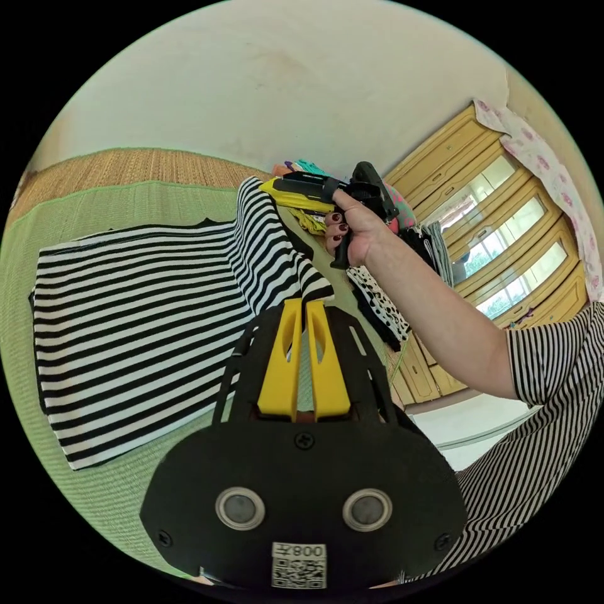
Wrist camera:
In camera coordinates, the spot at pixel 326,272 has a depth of 52 cm.
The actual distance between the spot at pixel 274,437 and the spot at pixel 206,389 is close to 18 cm.
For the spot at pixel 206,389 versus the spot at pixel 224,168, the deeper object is the spot at pixel 224,168.
